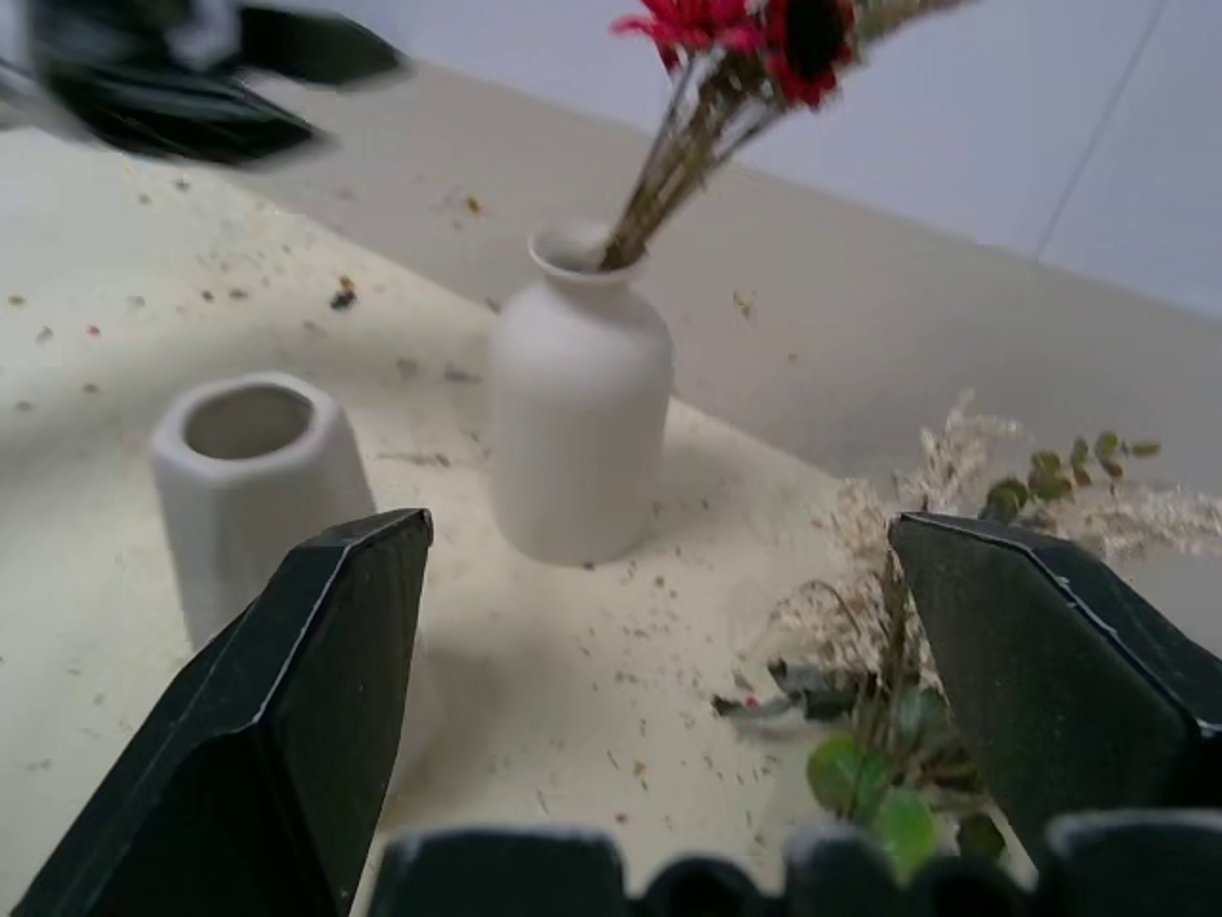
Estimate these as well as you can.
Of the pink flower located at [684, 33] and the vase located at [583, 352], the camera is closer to the pink flower.
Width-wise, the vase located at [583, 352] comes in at 71 mm.
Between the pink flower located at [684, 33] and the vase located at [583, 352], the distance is 109 mm.
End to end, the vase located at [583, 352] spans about 146 mm.
